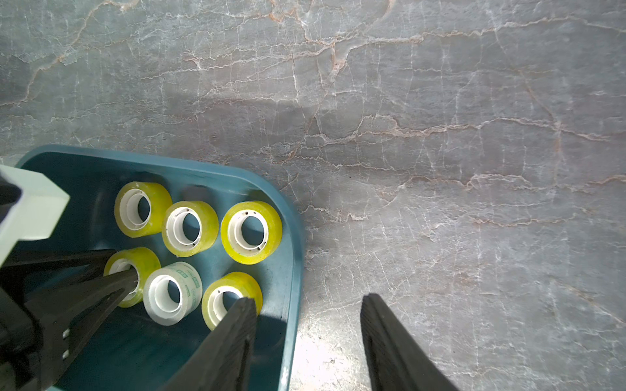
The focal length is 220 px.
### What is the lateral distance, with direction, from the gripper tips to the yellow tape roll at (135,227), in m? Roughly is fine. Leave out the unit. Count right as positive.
-0.17

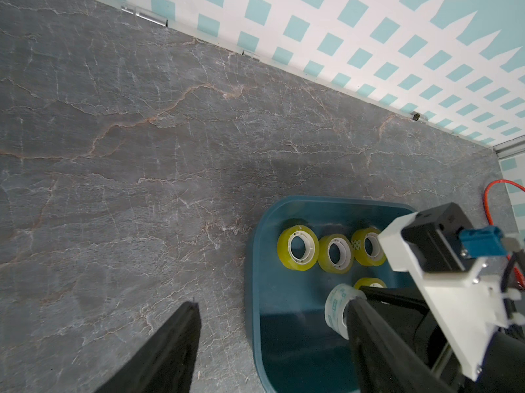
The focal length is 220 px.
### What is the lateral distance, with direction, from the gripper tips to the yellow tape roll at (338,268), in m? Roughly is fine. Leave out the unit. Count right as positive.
0.09

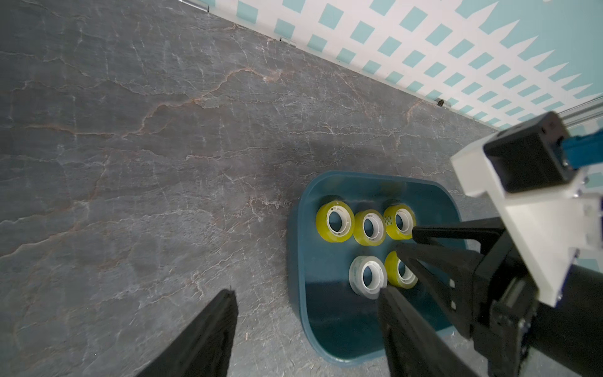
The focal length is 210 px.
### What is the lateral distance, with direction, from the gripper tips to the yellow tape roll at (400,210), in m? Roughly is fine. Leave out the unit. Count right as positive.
0.15

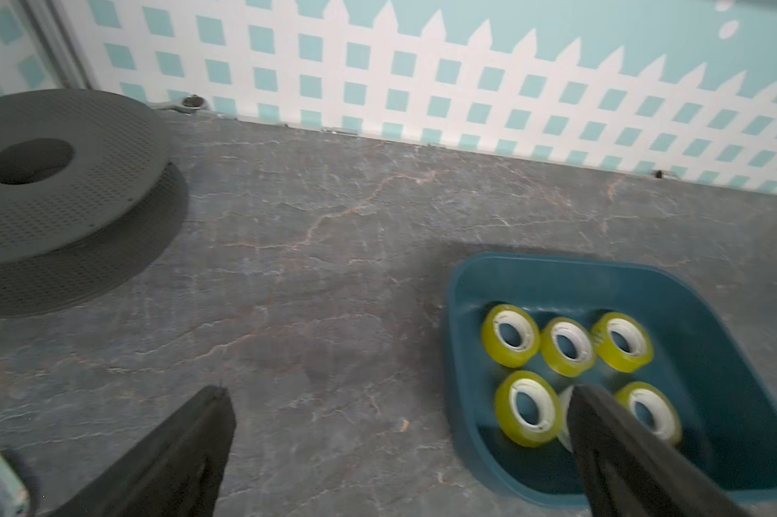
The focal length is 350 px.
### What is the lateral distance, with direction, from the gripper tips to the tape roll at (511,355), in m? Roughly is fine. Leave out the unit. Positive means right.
0.10

